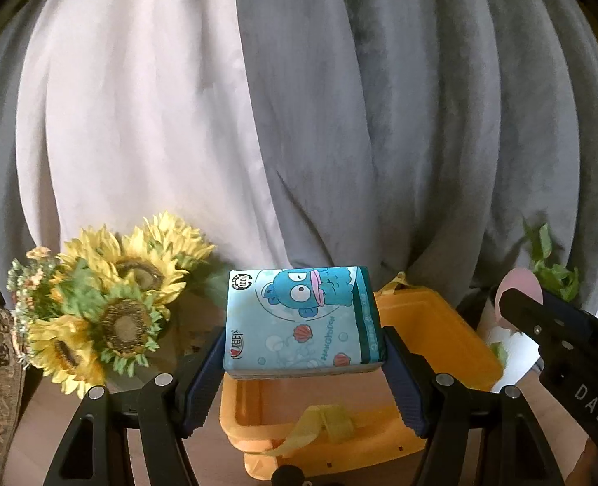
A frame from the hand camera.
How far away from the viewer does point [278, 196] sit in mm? 383 mm
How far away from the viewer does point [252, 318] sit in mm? 99 mm
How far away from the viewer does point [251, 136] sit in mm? 341 mm
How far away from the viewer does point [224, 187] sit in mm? 293 mm
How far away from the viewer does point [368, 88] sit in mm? 256 mm
